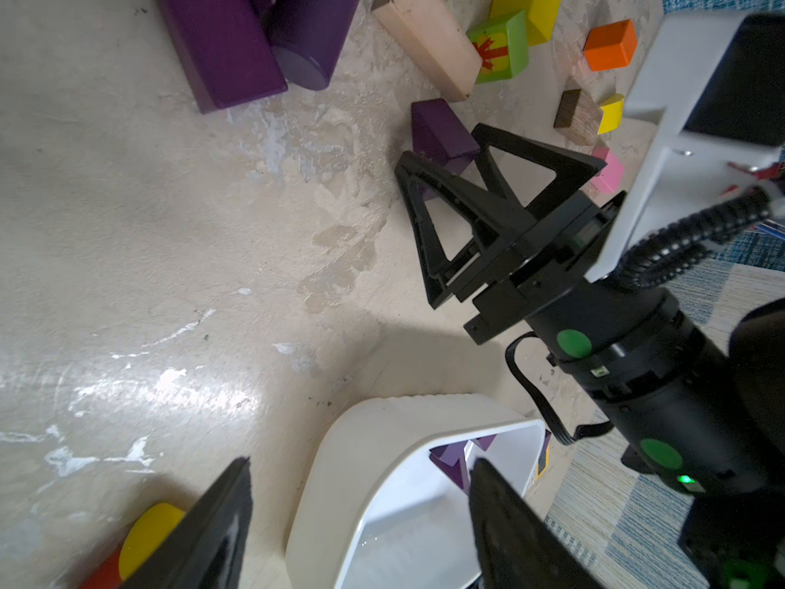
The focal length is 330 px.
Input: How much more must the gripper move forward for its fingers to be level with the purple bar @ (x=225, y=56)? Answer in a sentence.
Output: The gripper's remaining advance to be level with the purple bar @ (x=225, y=56) is 76 millimeters.
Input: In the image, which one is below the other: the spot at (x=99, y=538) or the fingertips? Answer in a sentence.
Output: In the image, the spot at (x=99, y=538) is below the fingertips.
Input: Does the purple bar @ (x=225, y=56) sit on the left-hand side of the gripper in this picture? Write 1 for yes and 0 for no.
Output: 1
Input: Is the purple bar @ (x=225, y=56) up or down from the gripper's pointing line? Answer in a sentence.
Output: For pointing at the purple bar @ (x=225, y=56), the required vertical shift in gripper coordinates is up.
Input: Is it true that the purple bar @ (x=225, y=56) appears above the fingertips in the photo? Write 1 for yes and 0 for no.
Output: 1.
